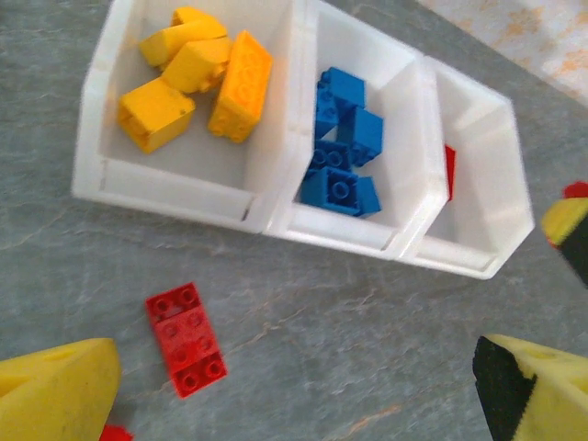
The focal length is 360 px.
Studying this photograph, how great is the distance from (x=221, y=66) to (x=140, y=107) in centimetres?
6.4

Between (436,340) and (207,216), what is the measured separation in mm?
245

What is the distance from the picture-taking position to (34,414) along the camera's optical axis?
66 millimetres

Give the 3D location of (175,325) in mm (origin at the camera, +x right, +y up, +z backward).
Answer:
(-70, -64, -222)

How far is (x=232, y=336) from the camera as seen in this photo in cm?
25.5

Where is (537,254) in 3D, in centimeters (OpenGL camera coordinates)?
(31.3, -4.1, -45.1)

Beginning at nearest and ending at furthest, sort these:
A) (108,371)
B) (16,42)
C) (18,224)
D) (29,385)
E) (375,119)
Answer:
(29,385) → (108,371) → (18,224) → (16,42) → (375,119)

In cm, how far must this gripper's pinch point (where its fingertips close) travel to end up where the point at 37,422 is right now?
5.5

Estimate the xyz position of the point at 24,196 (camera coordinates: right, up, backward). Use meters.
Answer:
(-0.165, 0.016, -0.223)

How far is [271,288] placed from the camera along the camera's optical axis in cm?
27.9

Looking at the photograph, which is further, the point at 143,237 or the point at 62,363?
the point at 143,237

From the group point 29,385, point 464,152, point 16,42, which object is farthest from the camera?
point 464,152

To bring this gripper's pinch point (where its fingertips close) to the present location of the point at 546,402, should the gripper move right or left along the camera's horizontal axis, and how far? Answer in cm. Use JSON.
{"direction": "right", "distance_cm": 4.8}

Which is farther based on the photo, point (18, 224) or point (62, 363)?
point (18, 224)

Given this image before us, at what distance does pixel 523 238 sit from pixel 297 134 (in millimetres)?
239

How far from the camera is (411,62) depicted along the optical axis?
0.319 meters

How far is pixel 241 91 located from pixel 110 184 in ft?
0.360

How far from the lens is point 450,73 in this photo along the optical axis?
333 mm

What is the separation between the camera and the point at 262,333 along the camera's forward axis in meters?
0.266

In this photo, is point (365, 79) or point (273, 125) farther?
point (365, 79)

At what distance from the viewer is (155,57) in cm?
26.3

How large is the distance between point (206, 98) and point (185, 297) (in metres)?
0.163

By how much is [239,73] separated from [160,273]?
0.152 meters

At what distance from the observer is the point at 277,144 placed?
0.773 ft

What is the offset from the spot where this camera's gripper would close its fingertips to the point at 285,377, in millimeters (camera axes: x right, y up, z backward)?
(-4, -79, -170)

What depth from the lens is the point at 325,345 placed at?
0.935ft

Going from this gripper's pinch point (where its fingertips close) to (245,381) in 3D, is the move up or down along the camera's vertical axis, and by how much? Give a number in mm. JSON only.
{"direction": "down", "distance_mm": 77}
